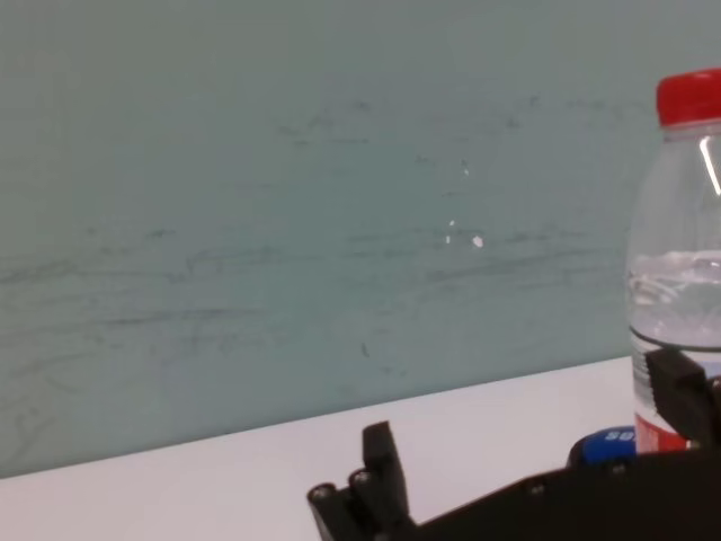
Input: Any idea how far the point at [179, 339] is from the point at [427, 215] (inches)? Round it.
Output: 8 inches
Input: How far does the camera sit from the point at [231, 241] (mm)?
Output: Close to 508 millimeters.
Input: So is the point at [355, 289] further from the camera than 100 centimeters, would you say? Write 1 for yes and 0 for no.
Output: 0
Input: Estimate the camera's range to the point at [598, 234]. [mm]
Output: I'd say 589 millimeters.
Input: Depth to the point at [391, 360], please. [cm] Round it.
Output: Roughly 56 centimeters.
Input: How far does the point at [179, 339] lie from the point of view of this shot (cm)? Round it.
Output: Around 51 centimeters.
